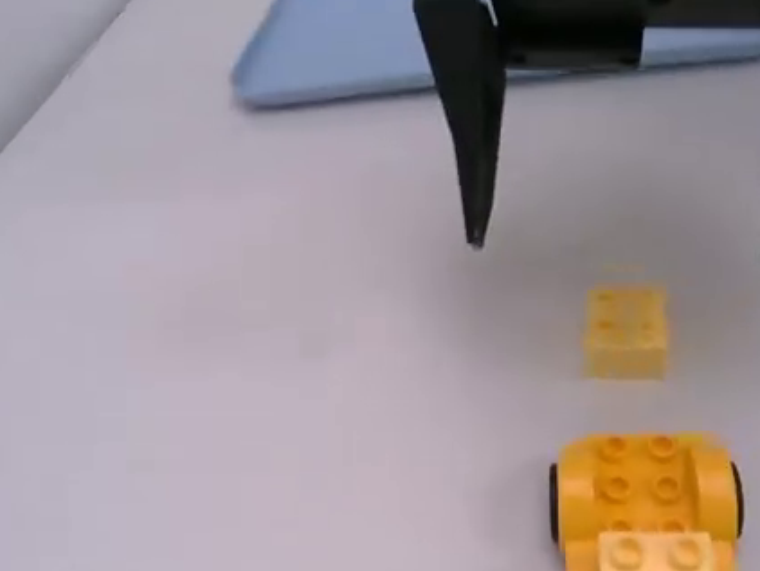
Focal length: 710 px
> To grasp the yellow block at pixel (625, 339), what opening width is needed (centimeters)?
3.2 centimeters, roughly.
